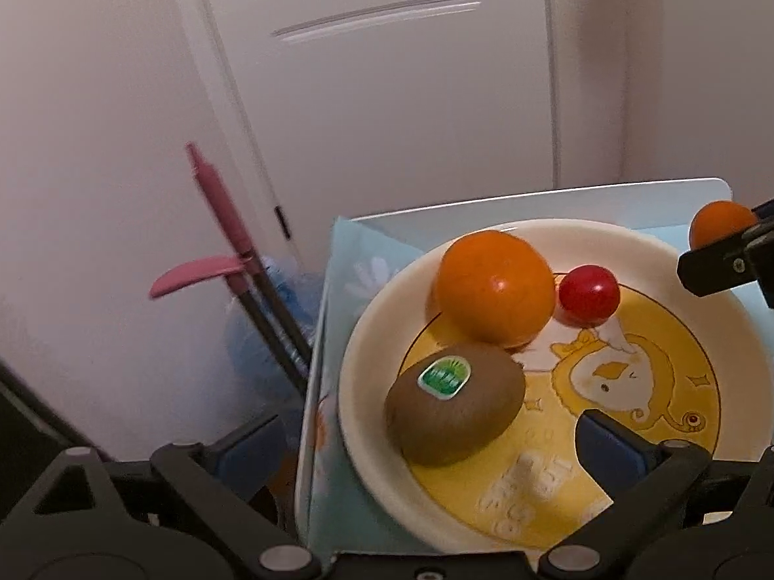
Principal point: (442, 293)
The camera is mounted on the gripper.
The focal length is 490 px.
Give the kiwi's coordinates in the camera frame, in inches, with axes x right, y forward, z up. Answer: [0.5, 7.6, -1.4]
